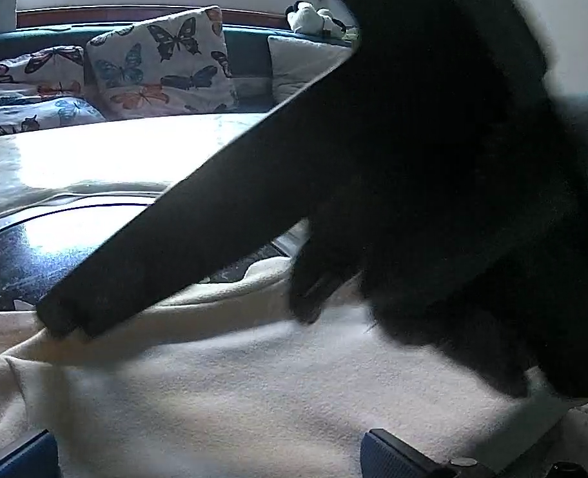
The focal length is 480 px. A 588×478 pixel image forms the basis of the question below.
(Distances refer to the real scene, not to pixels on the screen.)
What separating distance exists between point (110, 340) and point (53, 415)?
0.163ft

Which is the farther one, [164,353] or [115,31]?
[115,31]

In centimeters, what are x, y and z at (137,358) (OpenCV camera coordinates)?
(-6.4, 4.9, 18.4)

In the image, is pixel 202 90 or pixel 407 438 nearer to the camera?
pixel 407 438

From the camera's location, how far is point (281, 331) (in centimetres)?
21.7

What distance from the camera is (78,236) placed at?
297 mm

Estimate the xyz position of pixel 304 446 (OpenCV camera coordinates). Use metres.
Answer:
(0.005, 0.069, 0.150)

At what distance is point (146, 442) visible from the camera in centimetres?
14.1

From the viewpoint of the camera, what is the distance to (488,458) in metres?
0.163

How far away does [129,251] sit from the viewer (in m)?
0.117

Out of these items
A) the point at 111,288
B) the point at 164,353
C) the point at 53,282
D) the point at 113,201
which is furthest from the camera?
the point at 113,201

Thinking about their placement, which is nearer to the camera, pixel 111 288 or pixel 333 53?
pixel 111 288

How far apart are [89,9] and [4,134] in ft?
3.575

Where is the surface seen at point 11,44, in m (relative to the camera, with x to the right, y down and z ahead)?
(-1.068, -0.833, 1.564)

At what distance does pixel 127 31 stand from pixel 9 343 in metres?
1.900

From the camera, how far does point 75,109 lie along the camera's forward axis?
1.555 meters

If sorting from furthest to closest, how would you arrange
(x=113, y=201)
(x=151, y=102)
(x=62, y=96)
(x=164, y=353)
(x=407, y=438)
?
(x=151, y=102) > (x=62, y=96) > (x=113, y=201) > (x=164, y=353) > (x=407, y=438)

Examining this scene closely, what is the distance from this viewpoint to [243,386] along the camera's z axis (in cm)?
17.9

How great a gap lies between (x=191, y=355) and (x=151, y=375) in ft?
0.069

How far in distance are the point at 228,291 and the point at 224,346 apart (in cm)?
3.3

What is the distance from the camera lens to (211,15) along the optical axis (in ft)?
6.465

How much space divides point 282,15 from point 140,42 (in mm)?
1242

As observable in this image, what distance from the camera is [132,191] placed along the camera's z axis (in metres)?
0.368
